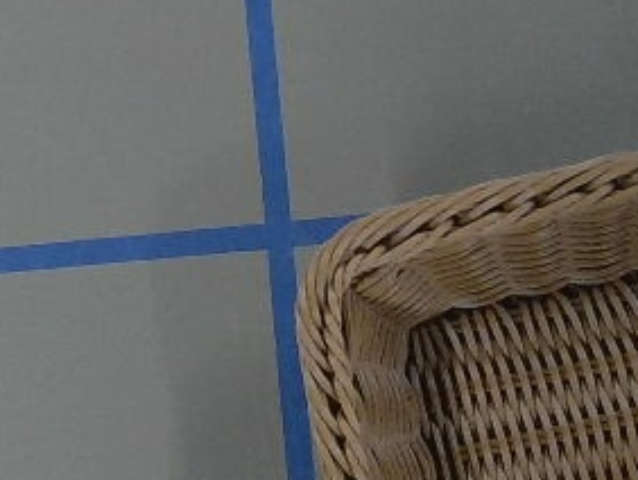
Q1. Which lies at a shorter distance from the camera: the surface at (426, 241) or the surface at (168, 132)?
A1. surface at (426, 241)

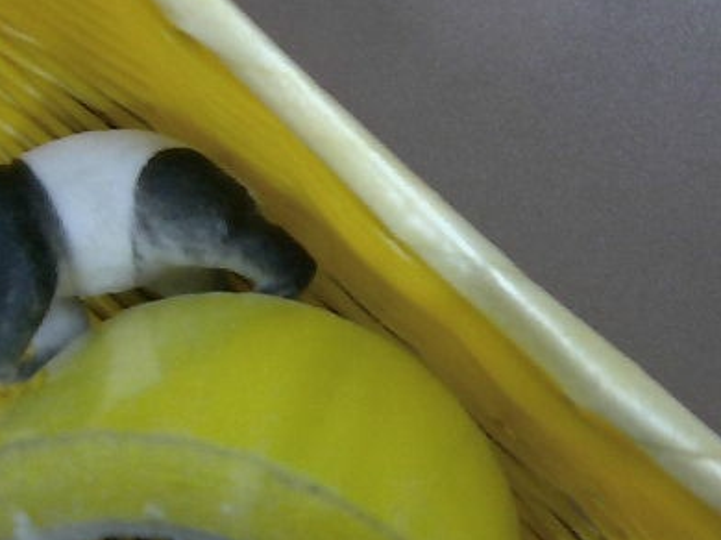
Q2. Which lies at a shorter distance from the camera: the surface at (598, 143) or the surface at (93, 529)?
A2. surface at (93, 529)

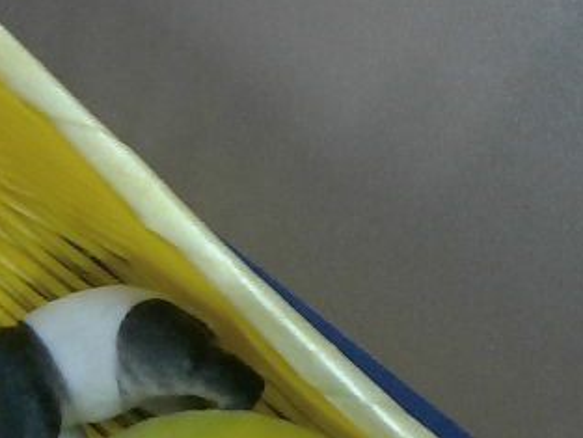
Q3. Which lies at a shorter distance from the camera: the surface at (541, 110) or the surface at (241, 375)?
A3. surface at (241, 375)

